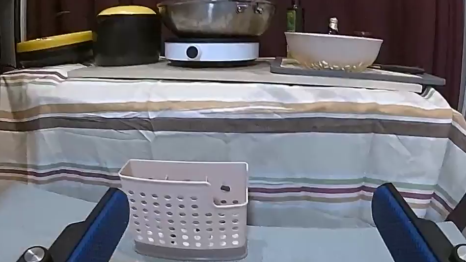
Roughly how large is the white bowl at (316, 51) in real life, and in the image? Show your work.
True size ≈ 20.8 cm
Opposite edges: (287, 49), (377, 54)
Size in pixels = sqrt((377 - 287)^2 + (54 - 49)^2) = 90 px
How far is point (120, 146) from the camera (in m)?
0.628
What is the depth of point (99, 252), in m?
0.083
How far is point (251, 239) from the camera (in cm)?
48.3
